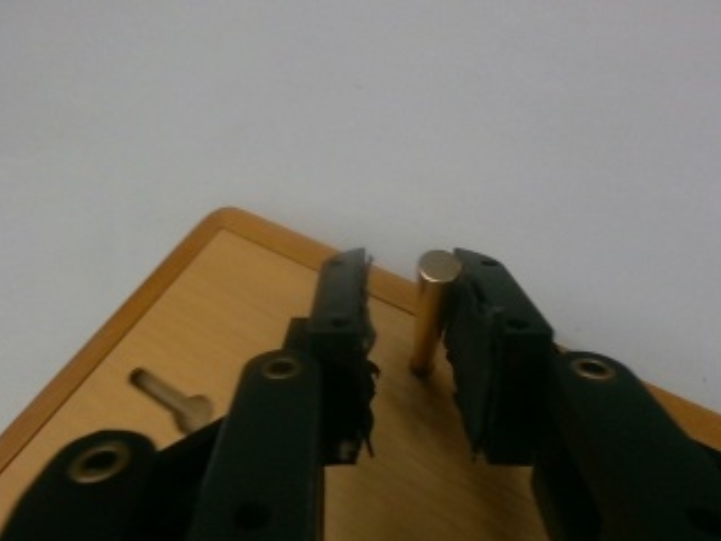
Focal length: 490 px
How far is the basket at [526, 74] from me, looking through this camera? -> Basket not found
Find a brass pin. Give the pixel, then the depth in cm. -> [429, 307], 8.3 cm
